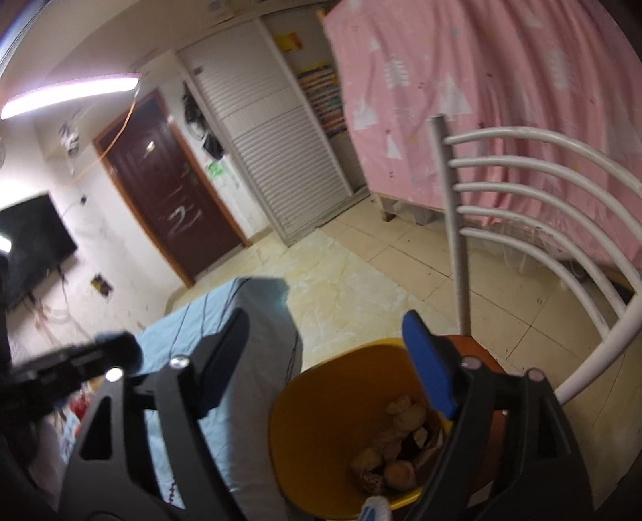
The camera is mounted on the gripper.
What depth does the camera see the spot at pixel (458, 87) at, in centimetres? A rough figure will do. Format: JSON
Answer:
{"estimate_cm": 74}
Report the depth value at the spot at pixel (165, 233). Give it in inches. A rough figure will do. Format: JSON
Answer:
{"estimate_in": 89}
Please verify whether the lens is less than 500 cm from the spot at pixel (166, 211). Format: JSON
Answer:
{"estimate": true}
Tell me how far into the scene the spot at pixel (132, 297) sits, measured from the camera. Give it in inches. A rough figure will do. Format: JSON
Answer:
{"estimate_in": 68}
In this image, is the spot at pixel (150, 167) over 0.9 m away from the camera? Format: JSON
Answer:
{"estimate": true}
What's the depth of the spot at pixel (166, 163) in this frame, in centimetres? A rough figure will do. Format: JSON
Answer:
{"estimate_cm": 204}
